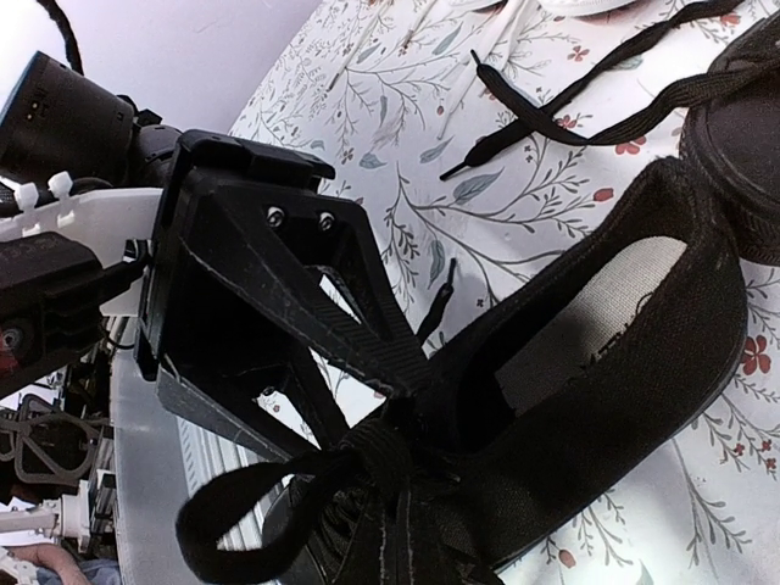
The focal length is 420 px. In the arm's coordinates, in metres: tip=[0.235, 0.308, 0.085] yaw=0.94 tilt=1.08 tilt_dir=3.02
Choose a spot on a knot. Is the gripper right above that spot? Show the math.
Knot: pixel (380, 447)
Going straight down, the gripper lands at: (467, 493)
Error right in the image ≈ -0.001 m
Error up in the image ≈ 0.014 m
Image right, in the arm's axes = (cos(yaw), sin(yaw)) = (cos(0.94), sin(0.94)) = (0.590, 0.808)
Image up, in the arm's axes = (-sin(yaw), cos(yaw)) = (-0.808, 0.590)
Move = error right × image right + error up × image up = -0.001 × (0.590, 0.808) + 0.014 × (-0.808, 0.590) = (-0.012, 0.007) m
Goal = tip + move = (0.235, 0.308) + (-0.012, 0.007) = (0.223, 0.315) m
Length of the move = √((-0.012)² + 0.007²) = 0.014 m
Lined up (within 0.02 m)? 0.014 < 0.02, so yes
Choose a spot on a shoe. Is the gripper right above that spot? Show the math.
Shoe: pixel (607, 310)
Going straight down, the gripper lands at: (467, 493)
Error right in the image ≈ 0.044 m
Error up in the image ≈ 0.055 m
Image right, in the arm's axes = (cos(yaw), sin(yaw)) = (cos(0.94), sin(0.94)) = (0.590, 0.808)
Image up, in the arm's axes = (-sin(yaw), cos(yaw)) = (-0.808, 0.590)
Move = error right × image right + error up × image up = 0.044 × (0.590, 0.808) + 0.055 × (-0.808, 0.590) = (-0.018, 0.068) m
Goal = tip + move = (0.235, 0.308) + (-0.018, 0.068) = (0.217, 0.376) m
Length of the move = √((-0.018)² + 0.068²) = 0.070 m
Lined up (within 0.02 m)? 0.070 ≥ 0.02, so no
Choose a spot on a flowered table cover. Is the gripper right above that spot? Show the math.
Flowered table cover: pixel (695, 517)
Going straight down, the gripper lands at: (467, 493)
Error right in the image ≈ 0.062 m
Error up in the image ≈ -0.022 m
Image right, in the arm's axes = (cos(yaw), sin(yaw)) = (cos(0.94), sin(0.94)) = (0.590, 0.808)
Image up, in the arm's axes = (-sin(yaw), cos(yaw)) = (-0.808, 0.590)
Move = error right × image right + error up × image up = 0.062 × (0.590, 0.808) + (-0.022) × (-0.808, 0.590) = (0.054, 0.037) m
Goal = tip + move = (0.235, 0.308) + (0.054, 0.037) = (0.289, 0.345) m
Length of the move = √(0.054² + 0.037²) = 0.065 m
Lined up (within 0.02 m)? 0.065 ≥ 0.02, so no
